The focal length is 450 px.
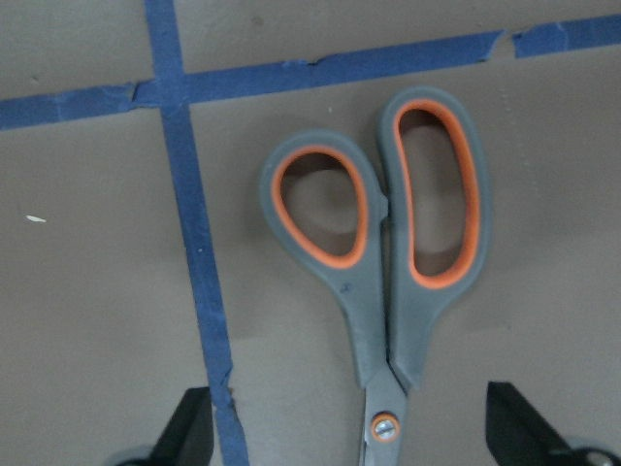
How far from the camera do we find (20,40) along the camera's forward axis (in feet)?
0.50

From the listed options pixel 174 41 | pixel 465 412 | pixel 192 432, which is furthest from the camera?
pixel 465 412

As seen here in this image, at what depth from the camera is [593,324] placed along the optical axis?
0.17 metres

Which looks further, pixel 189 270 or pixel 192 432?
pixel 189 270

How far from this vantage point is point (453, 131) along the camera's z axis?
0.16 metres

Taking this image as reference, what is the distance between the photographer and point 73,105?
15.5 centimetres

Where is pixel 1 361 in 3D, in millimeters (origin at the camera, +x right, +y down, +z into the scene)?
(-116, 48, 167)

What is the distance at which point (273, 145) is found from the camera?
0.16 m

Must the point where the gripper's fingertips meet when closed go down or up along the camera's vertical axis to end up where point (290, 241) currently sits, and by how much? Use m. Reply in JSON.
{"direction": "up", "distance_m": 0.055}

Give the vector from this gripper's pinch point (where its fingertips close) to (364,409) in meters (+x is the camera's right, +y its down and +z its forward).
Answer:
(0.008, 0.010, 0.012)

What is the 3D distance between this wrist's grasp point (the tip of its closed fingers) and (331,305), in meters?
0.03

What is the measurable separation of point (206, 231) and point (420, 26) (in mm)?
103

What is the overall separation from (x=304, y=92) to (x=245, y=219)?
49mm

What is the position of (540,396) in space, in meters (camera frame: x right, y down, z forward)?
(0.088, 0.063, 0.174)

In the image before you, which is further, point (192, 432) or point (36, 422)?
point (36, 422)

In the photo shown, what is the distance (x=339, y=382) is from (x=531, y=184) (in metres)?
0.10

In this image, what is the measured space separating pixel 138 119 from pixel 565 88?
150 millimetres

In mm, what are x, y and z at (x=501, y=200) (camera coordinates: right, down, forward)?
(68, -12, 164)

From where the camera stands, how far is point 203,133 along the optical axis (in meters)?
0.16

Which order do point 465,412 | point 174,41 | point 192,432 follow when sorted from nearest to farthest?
point 192,432 < point 174,41 < point 465,412

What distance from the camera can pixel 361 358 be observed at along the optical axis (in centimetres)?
16.6

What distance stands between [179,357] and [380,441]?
0.08 m

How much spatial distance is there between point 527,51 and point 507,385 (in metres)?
0.11

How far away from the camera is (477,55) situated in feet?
0.51

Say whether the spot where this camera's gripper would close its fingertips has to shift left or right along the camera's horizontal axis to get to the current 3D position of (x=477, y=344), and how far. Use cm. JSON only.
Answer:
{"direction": "right", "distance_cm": 5.1}

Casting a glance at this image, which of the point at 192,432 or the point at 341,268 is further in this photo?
the point at 341,268

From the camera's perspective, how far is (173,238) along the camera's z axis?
0.16m
